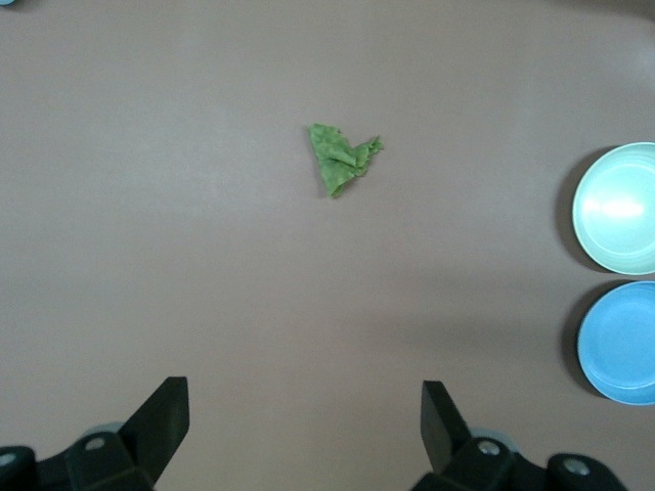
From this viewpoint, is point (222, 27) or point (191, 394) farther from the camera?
point (191, 394)

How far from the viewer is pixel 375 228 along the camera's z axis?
623 millimetres

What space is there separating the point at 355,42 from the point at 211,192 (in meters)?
0.320

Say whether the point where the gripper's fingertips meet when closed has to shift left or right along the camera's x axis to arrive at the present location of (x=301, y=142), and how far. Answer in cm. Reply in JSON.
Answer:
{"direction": "left", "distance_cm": 3.5}

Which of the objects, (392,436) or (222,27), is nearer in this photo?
(222,27)

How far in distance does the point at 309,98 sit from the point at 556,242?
44.8 centimetres

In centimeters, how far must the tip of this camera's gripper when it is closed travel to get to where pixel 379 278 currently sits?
47.3

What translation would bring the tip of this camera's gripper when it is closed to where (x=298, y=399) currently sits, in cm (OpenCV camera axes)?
(-4.2, 18.1, 48.0)

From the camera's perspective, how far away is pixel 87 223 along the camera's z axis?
2.045 feet

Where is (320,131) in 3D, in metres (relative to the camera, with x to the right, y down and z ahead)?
(-0.015, -0.180, 0.603)

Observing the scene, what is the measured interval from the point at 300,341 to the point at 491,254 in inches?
13.14

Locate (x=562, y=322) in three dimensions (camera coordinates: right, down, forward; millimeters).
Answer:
(372, 117, 633)

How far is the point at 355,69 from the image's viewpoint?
603 mm

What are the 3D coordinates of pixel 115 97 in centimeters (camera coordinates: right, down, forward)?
(-33.3, -23.5, 60.8)

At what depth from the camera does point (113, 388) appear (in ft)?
2.114

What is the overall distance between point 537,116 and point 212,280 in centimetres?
56.9

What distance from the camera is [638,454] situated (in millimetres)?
650

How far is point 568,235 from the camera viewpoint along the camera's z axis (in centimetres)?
62.2

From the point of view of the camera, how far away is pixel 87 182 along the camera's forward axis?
61.8 centimetres

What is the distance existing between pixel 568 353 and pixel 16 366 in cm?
89.8

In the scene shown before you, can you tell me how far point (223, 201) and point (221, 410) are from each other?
1.119 ft

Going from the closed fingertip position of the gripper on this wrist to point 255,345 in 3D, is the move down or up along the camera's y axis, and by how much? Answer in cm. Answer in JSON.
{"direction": "down", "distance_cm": 9.1}

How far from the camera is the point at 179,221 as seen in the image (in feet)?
2.042

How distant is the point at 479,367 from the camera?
0.639 metres
